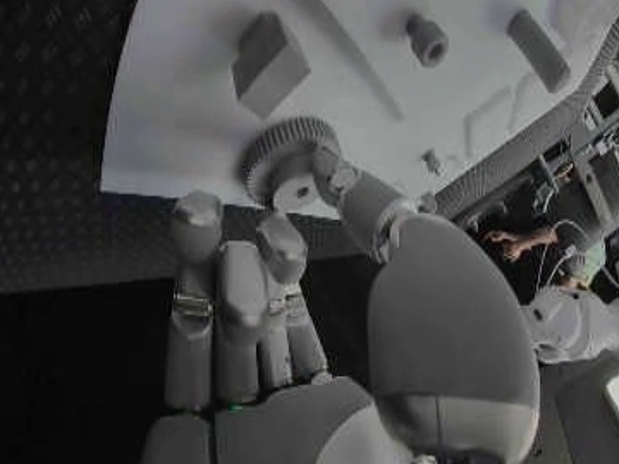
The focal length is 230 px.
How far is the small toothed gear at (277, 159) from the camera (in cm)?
12.1
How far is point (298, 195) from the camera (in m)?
0.138
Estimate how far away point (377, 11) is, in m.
0.066
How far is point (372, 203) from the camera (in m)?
0.084
